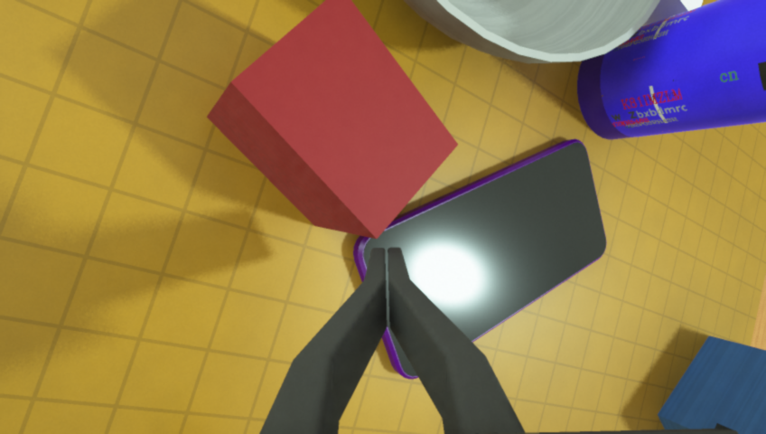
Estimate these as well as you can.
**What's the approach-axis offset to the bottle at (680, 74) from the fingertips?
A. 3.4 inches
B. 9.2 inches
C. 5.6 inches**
A

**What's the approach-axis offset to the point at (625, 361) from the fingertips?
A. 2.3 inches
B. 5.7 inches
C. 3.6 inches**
C

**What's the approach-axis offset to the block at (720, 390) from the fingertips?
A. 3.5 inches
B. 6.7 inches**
A

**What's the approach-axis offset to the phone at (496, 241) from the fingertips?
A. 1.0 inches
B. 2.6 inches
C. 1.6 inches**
B

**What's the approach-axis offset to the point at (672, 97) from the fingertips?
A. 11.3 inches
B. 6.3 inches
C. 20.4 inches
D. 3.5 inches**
D

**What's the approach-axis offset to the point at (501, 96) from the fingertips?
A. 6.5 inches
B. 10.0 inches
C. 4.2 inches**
C

